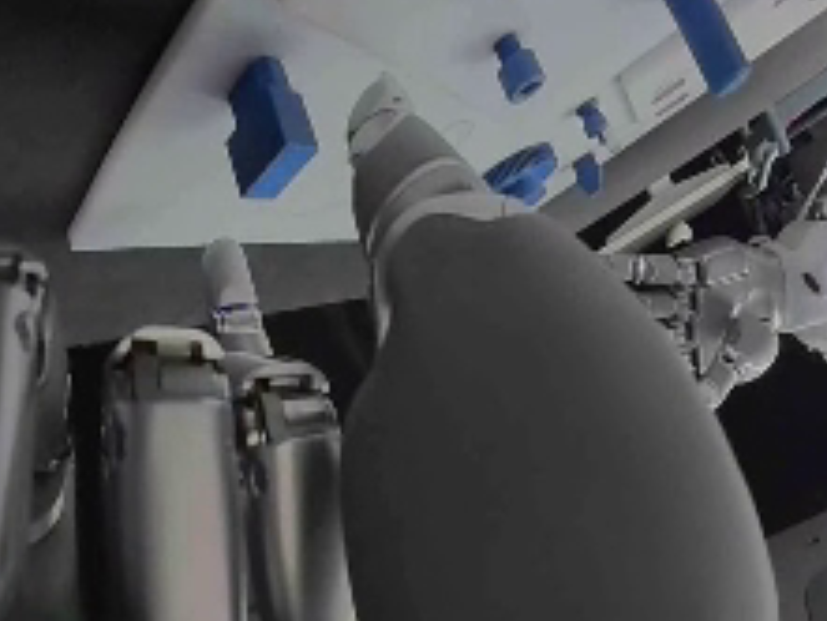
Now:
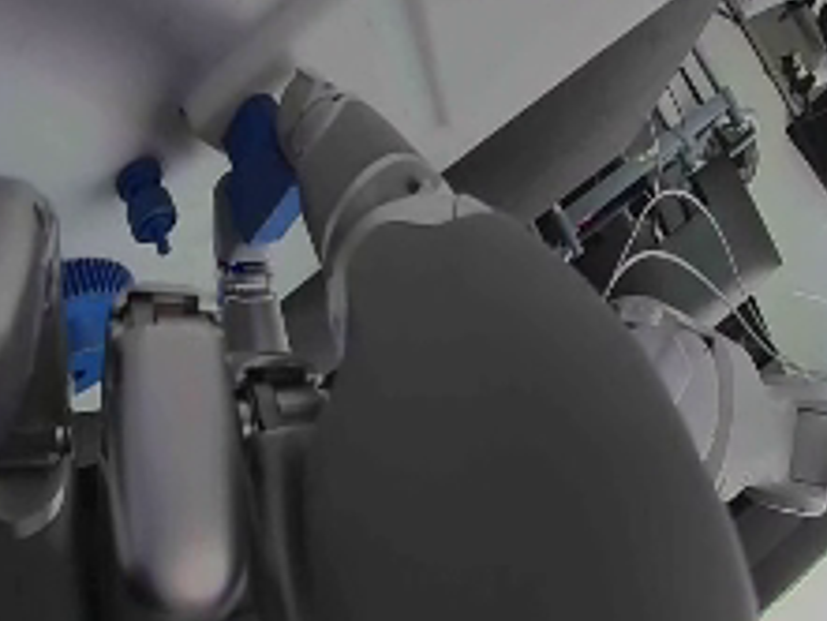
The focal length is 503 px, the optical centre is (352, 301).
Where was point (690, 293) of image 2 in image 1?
out of view
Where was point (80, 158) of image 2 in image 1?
[576, 97]
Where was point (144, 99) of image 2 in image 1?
[610, 73]
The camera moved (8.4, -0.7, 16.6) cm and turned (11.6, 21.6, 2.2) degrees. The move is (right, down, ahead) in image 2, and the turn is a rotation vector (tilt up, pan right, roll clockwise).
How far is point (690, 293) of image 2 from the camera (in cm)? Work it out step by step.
Match in image 1: out of view, so can't triangulate
Estimated depth ≈ 123.4 cm
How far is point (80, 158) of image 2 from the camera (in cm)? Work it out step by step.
Match in image 1: (576, 97)
Lens distortion: too large to triangulate
Estimated depth ≈ 11.4 cm
